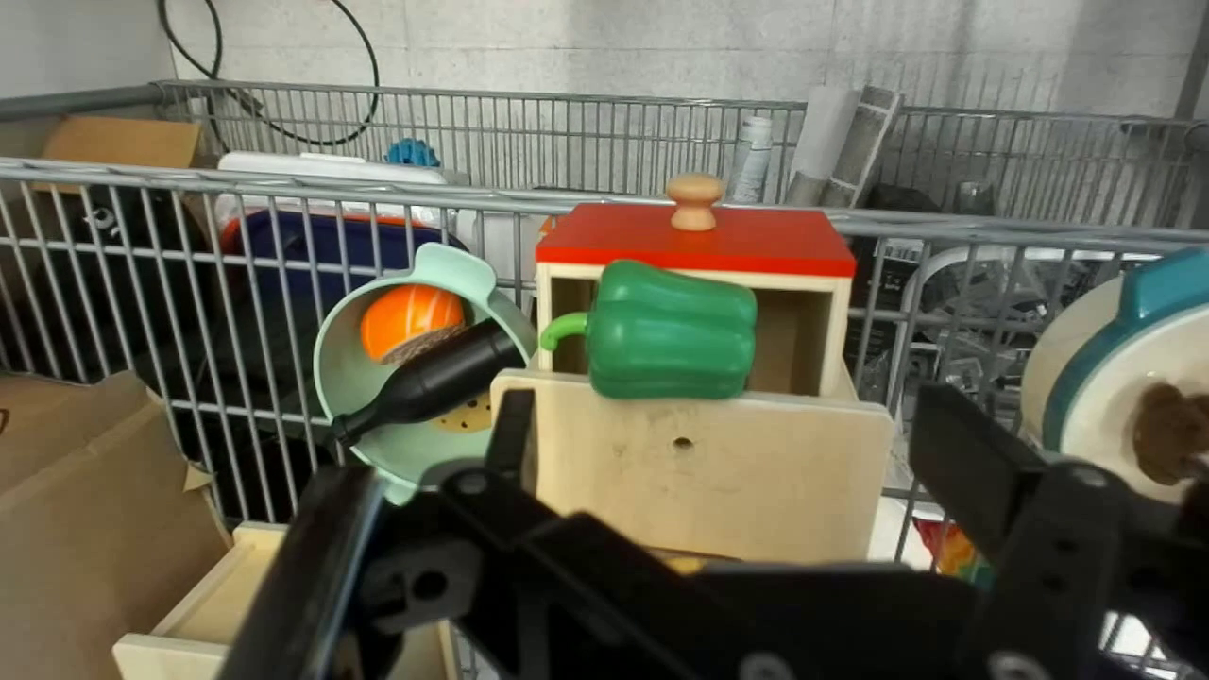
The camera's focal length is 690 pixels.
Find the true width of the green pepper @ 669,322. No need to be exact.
4 cm
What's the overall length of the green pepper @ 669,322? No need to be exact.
7 cm
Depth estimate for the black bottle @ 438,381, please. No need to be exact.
34 cm
